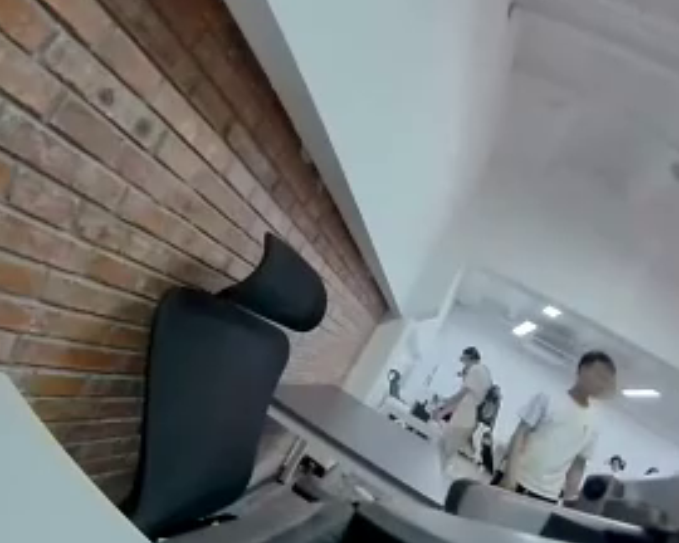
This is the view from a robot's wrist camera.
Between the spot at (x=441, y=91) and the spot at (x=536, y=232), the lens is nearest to the spot at (x=441, y=91).
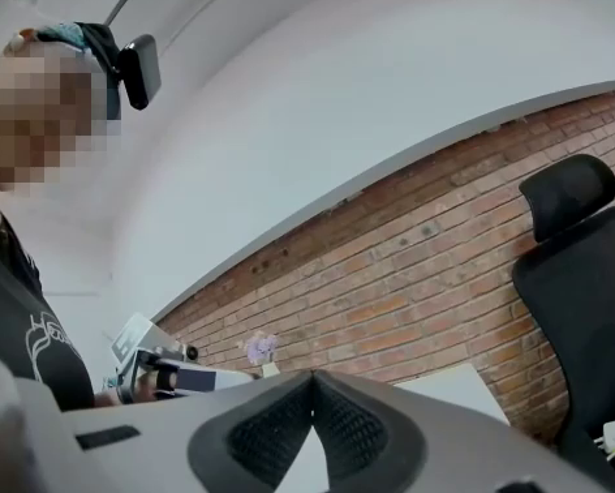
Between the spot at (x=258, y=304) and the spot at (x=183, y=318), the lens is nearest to the spot at (x=258, y=304).
